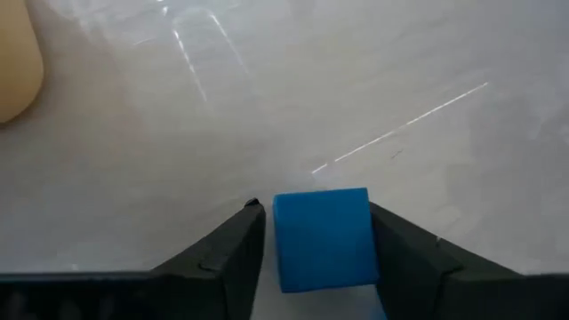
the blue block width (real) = 31 mm
